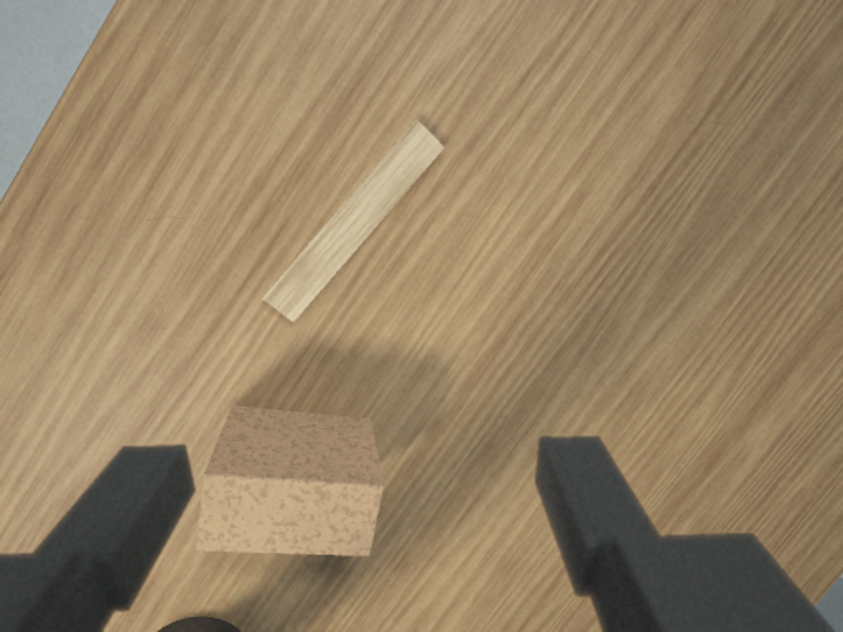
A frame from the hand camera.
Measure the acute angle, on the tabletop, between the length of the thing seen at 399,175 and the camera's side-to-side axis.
48°.

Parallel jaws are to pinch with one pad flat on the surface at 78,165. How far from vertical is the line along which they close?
0°.

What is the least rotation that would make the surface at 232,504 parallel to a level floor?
0°.

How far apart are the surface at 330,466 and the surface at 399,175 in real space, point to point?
206mm.

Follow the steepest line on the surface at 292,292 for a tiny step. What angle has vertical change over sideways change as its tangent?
0°.

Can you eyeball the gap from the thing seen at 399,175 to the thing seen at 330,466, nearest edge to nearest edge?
74mm.

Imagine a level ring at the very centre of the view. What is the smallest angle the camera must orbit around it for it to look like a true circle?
19°.

